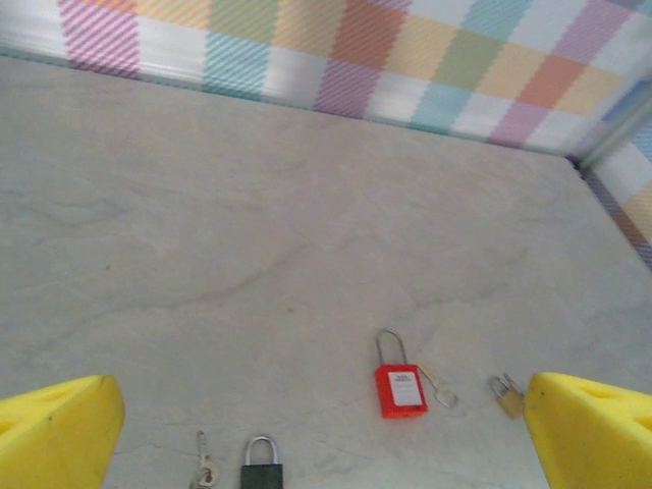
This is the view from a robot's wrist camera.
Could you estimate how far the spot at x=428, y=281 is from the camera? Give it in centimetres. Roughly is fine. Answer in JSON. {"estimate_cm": 49}
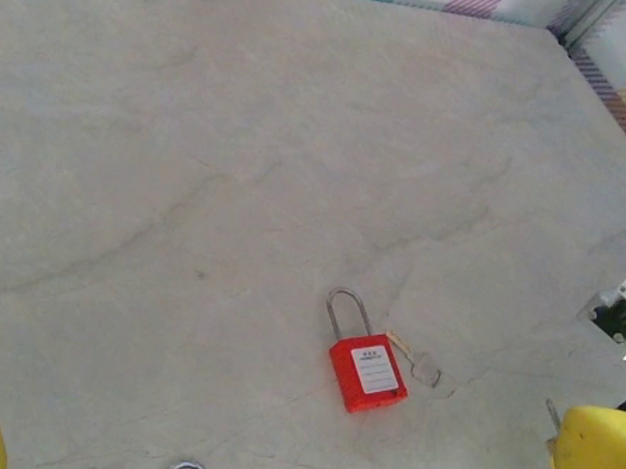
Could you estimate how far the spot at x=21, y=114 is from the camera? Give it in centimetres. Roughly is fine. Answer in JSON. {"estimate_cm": 39}
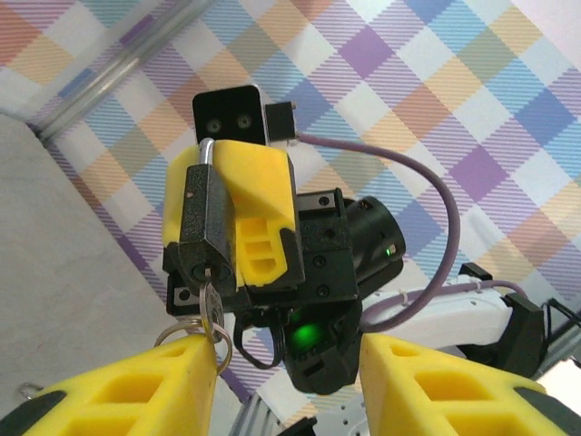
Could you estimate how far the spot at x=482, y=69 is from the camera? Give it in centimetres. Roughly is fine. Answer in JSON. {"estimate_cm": 74}
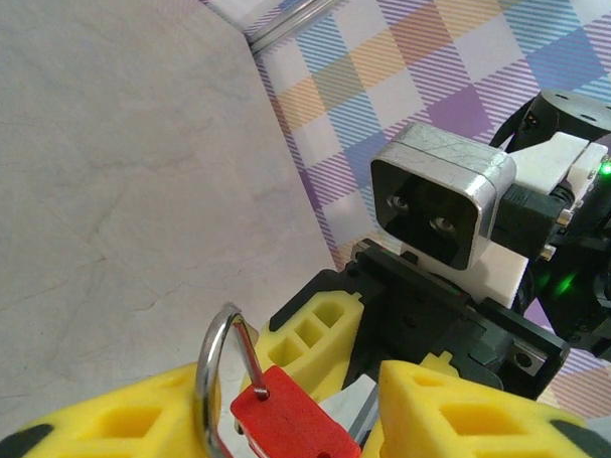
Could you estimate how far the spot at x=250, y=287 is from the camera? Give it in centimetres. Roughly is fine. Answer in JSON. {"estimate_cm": 46}
